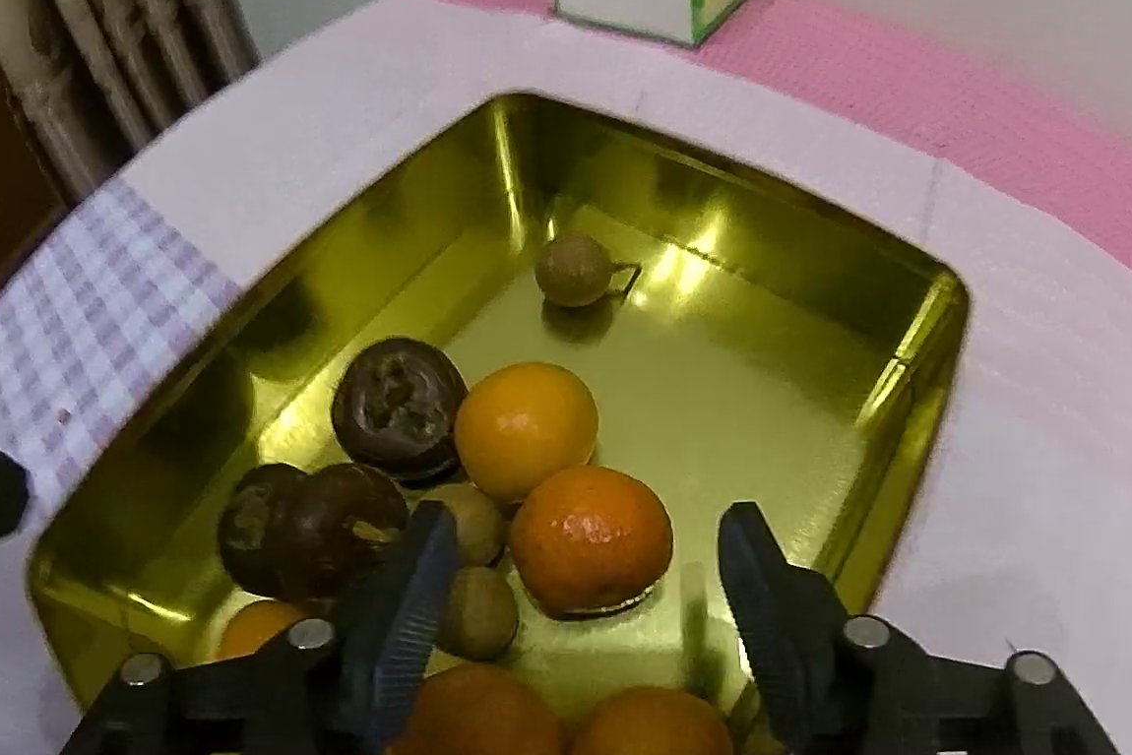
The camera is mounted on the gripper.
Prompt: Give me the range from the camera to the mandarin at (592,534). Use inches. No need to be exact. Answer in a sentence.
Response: The distance between the camera and the mandarin at (592,534) comes out to 5 in.

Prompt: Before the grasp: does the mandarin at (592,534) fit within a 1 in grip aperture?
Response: No

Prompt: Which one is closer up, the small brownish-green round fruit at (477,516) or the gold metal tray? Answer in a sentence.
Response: Depth-wise, of the small brownish-green round fruit at (477,516) and the gold metal tray, the nearer is the small brownish-green round fruit.

